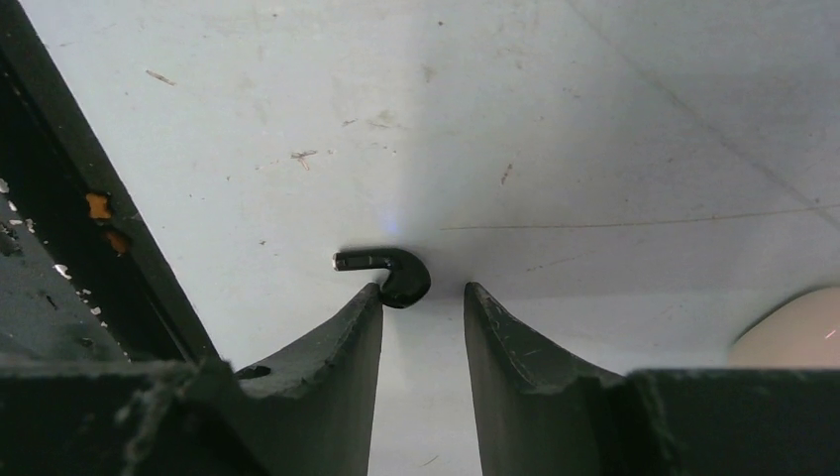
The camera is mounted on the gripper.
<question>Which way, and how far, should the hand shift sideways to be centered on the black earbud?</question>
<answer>0.5 centimeters to the left</answer>
